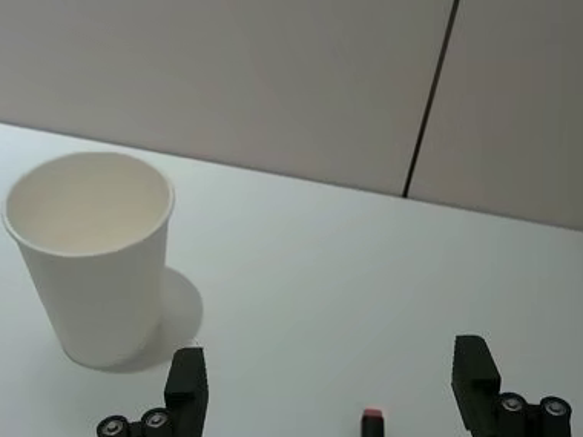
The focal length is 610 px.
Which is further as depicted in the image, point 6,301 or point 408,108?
point 408,108

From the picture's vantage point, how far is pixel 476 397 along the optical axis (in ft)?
0.499

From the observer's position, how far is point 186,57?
48.6 cm

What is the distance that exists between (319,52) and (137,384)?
27.1cm

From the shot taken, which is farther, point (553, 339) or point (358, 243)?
point (358, 243)

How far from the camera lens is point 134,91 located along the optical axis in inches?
20.31

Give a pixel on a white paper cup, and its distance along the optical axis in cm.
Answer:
(91, 255), 30.4 cm

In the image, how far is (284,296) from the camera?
44.6 cm

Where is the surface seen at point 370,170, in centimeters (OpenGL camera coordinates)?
(7.0, 4.2, -52.7)

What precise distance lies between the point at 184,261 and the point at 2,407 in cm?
15.2

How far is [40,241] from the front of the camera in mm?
346

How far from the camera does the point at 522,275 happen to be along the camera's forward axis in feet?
1.598

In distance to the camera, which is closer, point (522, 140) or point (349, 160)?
point (522, 140)

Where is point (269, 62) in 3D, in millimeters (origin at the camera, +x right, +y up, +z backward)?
(-17, 125, -475)

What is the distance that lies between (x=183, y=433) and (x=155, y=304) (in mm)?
240

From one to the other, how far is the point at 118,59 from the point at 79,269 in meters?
0.247

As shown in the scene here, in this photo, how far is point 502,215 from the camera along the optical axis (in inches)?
21.04

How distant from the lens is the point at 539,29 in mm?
419
